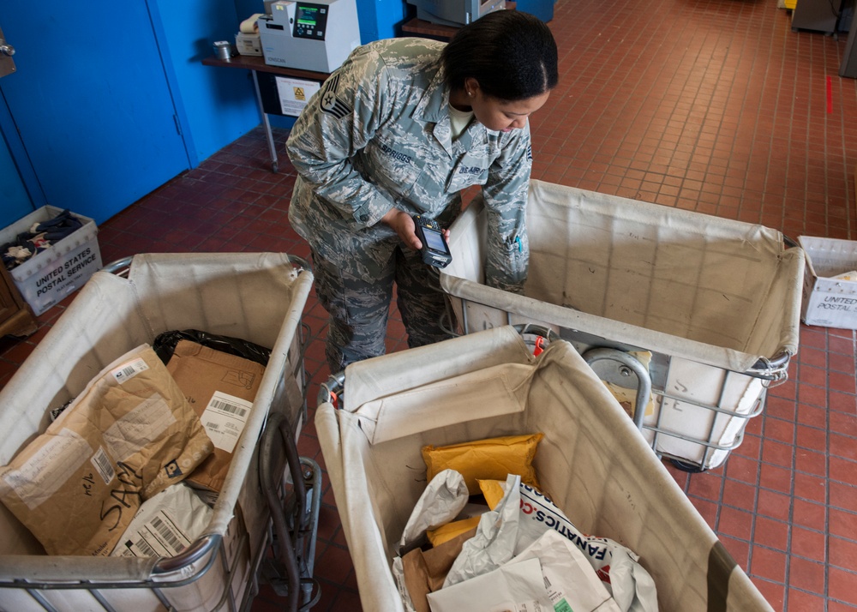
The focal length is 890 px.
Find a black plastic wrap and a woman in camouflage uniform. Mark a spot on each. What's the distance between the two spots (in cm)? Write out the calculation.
Black plastic wrap: at (212, 343), depth ≈ 233.0 cm
Woman in camouflage uniform: at (416, 170), depth ≈ 219.5 cm
Difference in the image plane ≈ 68.6 cm
Depth difference = 233.0 − 219.5 = 13.5 cm
Distance = √(difference in the image plane² + depth difference²) = √(68.6² + 13.5²) = 69.9 cm
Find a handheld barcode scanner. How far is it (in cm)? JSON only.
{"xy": [432, 242], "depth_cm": 218.5}
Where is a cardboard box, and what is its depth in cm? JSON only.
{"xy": [216, 402], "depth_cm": 219.9}
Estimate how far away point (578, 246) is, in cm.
257.0
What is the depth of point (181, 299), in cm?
233.0
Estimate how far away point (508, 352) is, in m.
2.015
